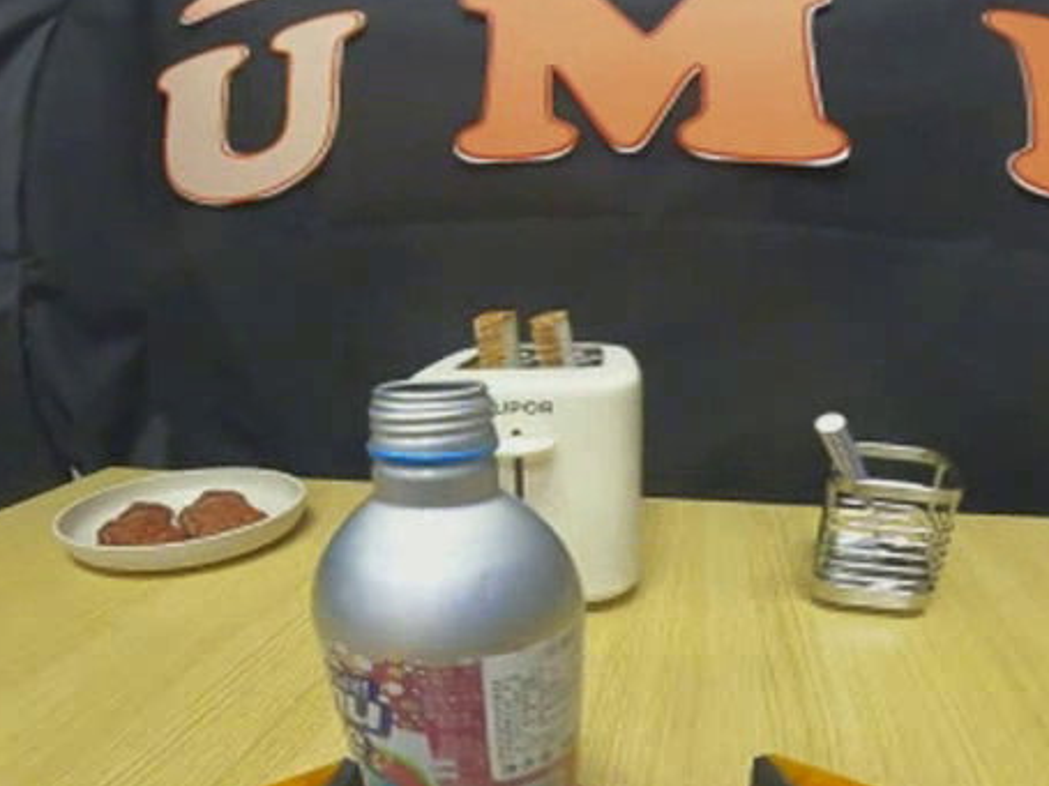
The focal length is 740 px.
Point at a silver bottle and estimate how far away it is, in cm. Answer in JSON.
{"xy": [450, 611], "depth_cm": 16.6}
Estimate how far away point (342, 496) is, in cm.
65.7
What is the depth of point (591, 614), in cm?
43.2
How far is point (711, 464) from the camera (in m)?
0.696
